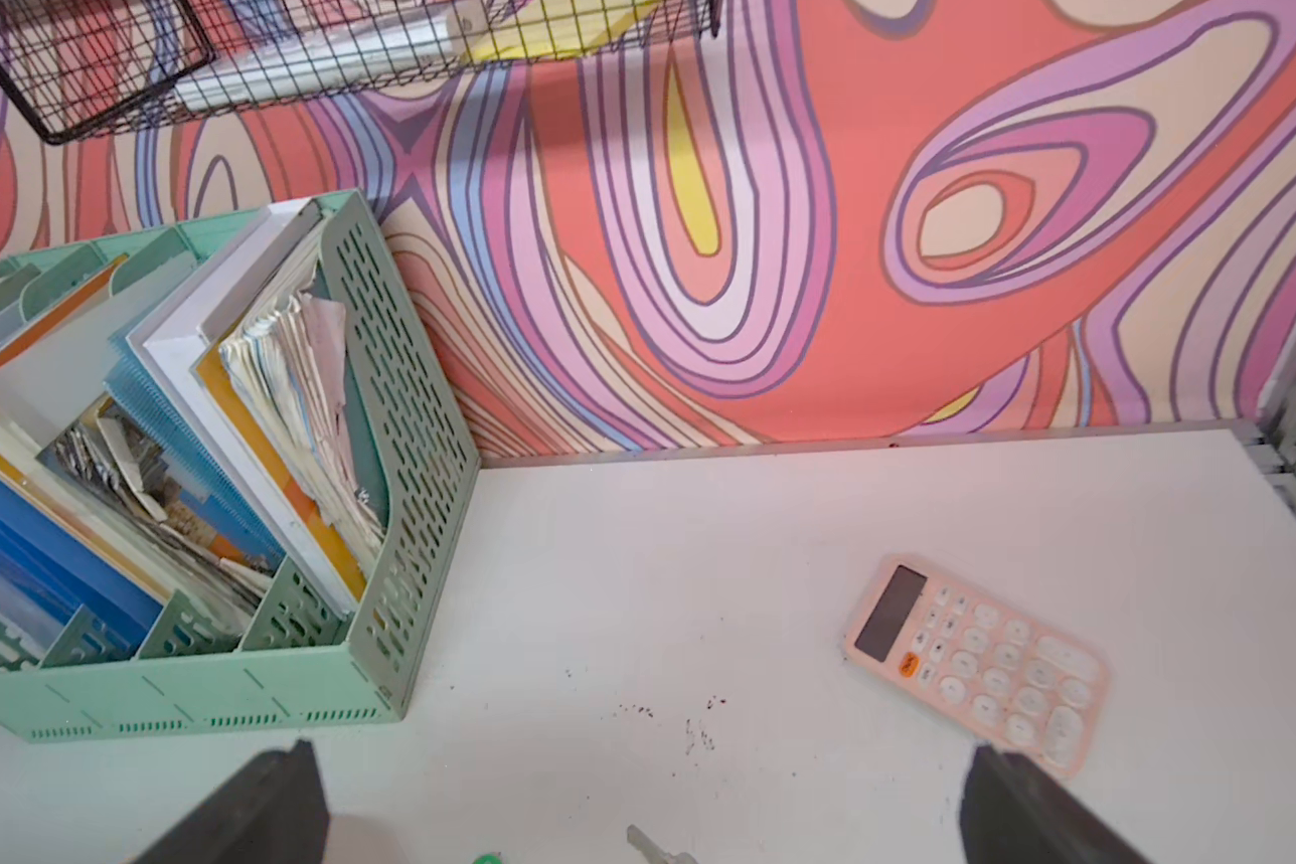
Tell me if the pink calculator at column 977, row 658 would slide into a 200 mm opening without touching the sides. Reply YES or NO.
YES.
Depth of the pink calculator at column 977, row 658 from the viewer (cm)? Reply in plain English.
The pink calculator at column 977, row 658 has a depth from the camera of 43.6 cm.
